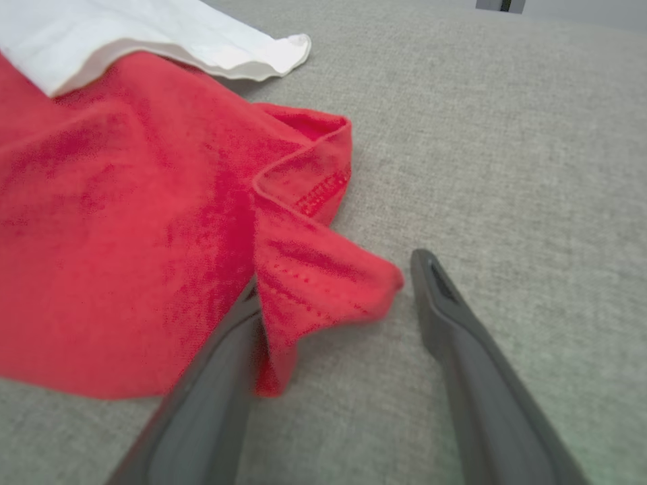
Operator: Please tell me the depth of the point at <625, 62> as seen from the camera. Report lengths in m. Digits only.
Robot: 0.149
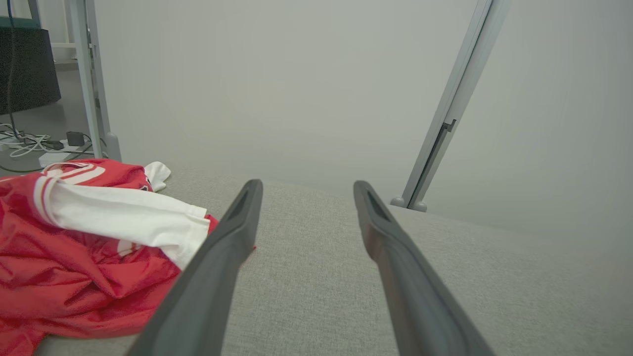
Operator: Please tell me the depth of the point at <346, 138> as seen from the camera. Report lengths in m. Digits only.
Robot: 0.701
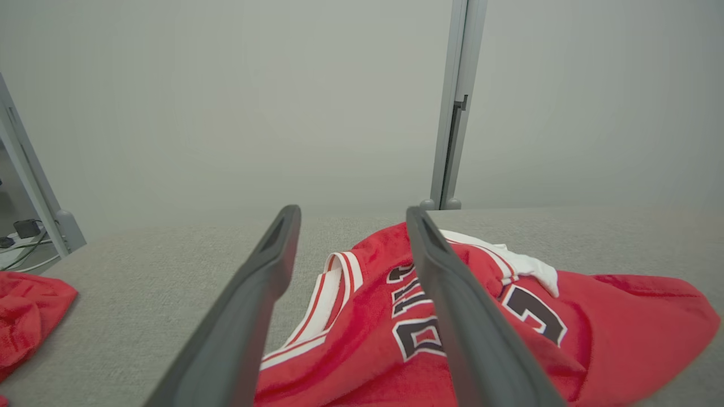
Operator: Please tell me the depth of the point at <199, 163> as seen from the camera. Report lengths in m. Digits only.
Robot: 0.667
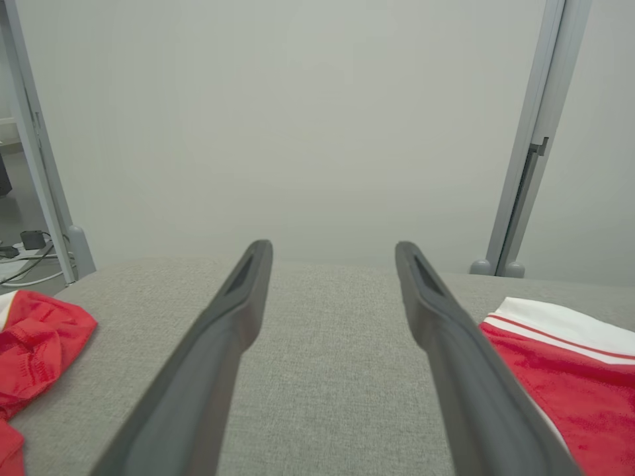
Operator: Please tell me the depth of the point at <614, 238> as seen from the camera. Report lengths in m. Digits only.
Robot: 0.601
